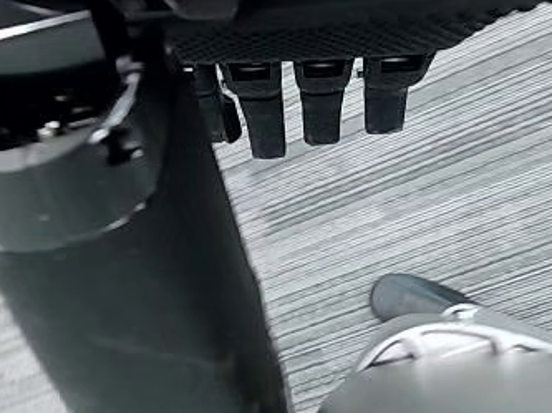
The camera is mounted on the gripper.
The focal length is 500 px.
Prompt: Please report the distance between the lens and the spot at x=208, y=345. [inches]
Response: Around 3.0 inches.

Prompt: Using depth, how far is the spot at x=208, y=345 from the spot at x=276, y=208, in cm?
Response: Estimated: 53.8 centimeters.

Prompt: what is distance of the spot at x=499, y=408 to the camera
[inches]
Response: Looks like 3.8 inches.

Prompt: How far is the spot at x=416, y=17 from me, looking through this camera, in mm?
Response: It's about 67 millimeters away.

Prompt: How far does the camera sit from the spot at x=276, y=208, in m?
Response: 0.614 meters or so.

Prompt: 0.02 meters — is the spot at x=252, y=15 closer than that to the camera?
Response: No.

